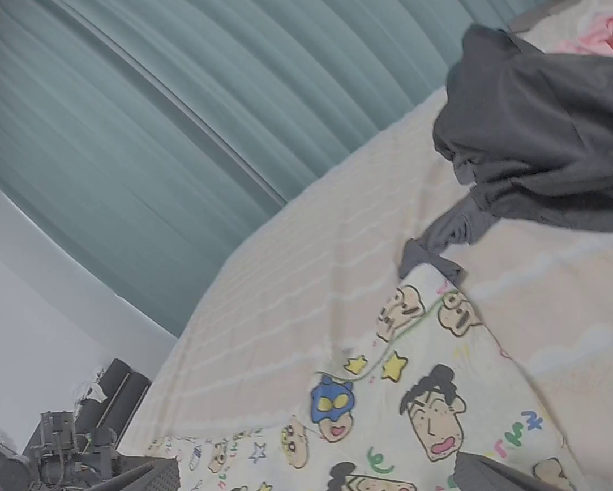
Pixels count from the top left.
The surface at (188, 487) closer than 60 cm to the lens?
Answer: yes
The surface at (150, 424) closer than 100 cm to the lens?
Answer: yes
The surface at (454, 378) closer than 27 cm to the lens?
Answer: yes
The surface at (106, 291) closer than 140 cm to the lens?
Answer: no
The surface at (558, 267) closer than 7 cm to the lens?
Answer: no
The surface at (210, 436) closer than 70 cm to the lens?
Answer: yes
